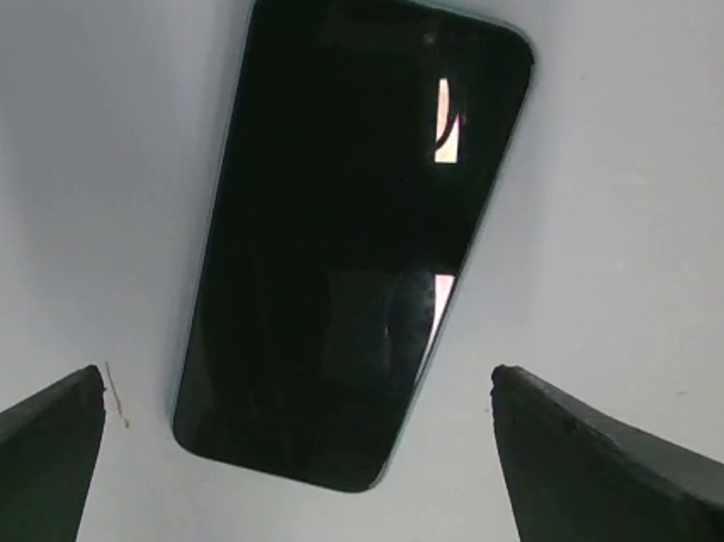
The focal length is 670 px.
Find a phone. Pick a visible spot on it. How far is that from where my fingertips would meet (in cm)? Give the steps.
Where the fingertips would meet: at (298, 383), depth ≈ 14.9 cm
Phone: at (378, 102), depth ≈ 16.2 cm
Forward = object depth - fingertip depth = 16.2 - 14.9 = 1.3 cm
Right of the fingertips ≈ 1.9 cm
Down from the fingertips ≈ -6.7 cm
Distance = √(forward² + right² + down²) = √(1.3² + 1.9² + (-6.7)²) = 7.1 cm
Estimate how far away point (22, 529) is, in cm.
10.5
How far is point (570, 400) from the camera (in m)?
0.120
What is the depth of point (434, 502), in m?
0.223
